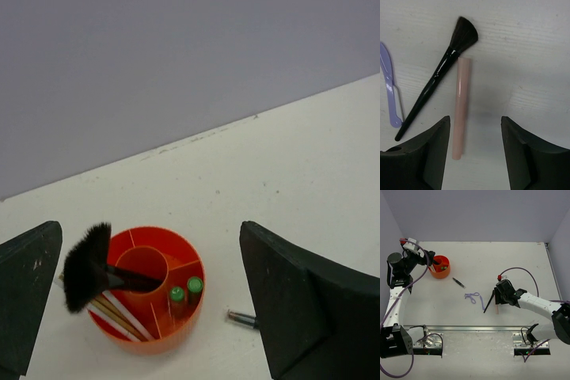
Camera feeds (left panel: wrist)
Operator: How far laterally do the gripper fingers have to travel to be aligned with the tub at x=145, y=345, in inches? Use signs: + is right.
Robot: -0.4
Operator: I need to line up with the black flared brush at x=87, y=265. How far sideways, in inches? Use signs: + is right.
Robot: -2.5
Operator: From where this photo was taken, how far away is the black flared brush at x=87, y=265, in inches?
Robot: 11.3
